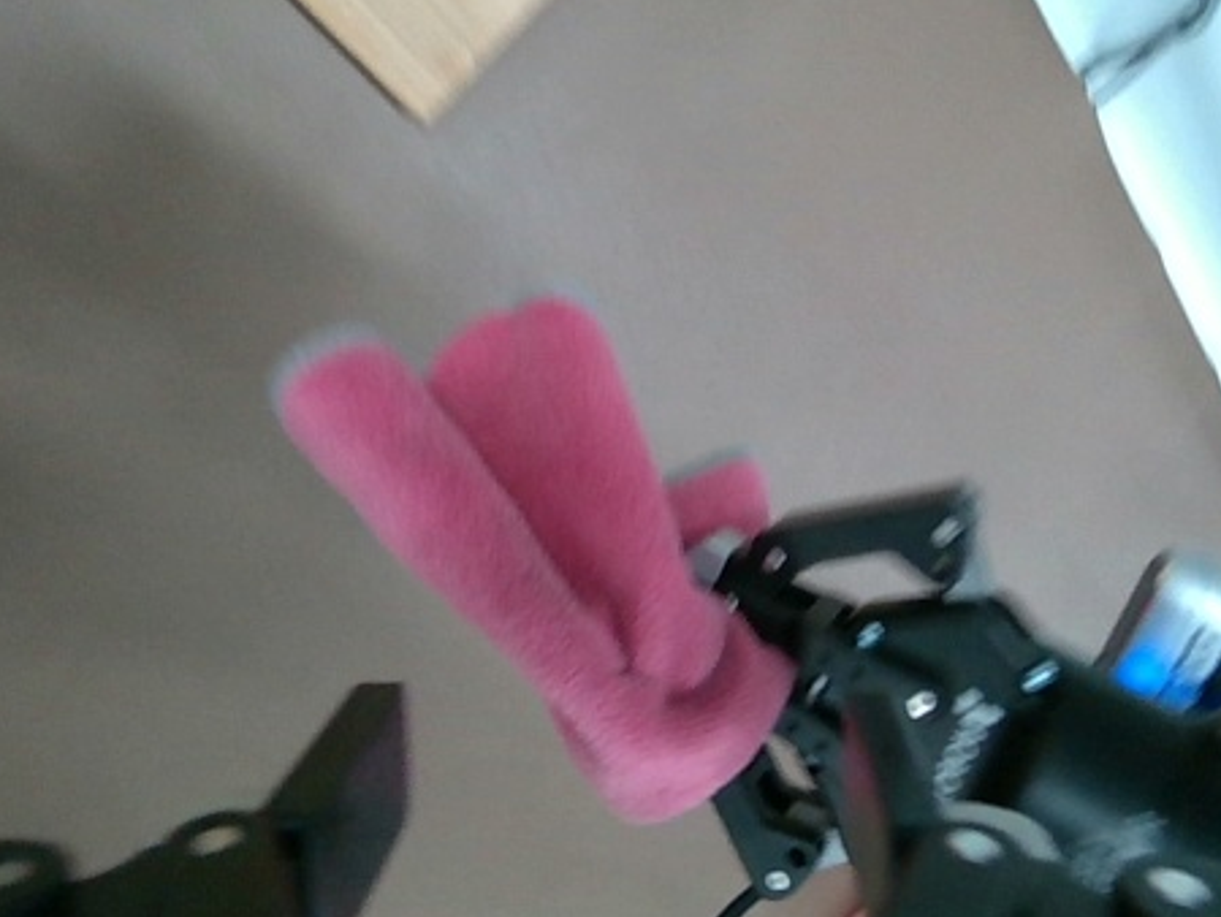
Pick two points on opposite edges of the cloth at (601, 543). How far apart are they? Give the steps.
True size: about 11.2 cm
Edge pixels: (437, 354), (767, 733)
Size in pixels = sqrt((767 - 437)^2 + (733 - 354)^2) = 503 px
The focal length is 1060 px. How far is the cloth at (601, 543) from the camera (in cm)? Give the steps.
Distance from the camera = focal length * true size / size in pixels = 1060 * 11.2 / 503 = 23.6 cm
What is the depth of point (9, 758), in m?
0.492
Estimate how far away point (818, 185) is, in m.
0.654
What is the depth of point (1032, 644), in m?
0.261
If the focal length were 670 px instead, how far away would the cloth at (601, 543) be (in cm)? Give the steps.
Distance from the camera = focal length * true size / size in pixels = 670 * 11.2 / 503 = 14.9 cm
